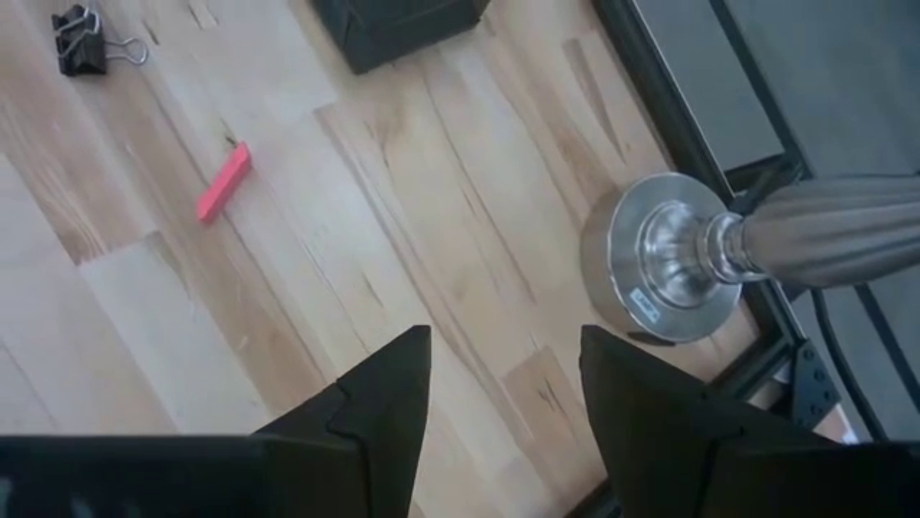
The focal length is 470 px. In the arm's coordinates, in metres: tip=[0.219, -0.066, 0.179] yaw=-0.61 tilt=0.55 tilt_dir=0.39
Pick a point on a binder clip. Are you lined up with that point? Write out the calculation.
Binder clip: pixel (84, 56)
Where the gripper would land: (379, 319)
Offset right in the picture ≈ -0.164 m
Offset up in the picture ≈ 0.143 m
Picture right, in the arm's axes = (cos(yaw), sin(yaw)) = (cos(-0.61), sin(-0.61)) = (0.820, -0.573)
Picture up, in the arm's axes = (-sin(yaw), cos(yaw)) = (0.573, 0.820)
Move = offset right × picture right + offset up × picture up = -0.164 × (0.820, -0.573) + 0.143 × (0.573, 0.820) = (-0.053, 0.211) m
Target = tip + move = (0.219, -0.066) + (-0.053, 0.211) = (0.166, 0.145) m
Length of the move = √((-0.053)² + 0.211²) = 0.218 m
Lined up (within 0.02 m)? 0.218 ≥ 0.02, so no
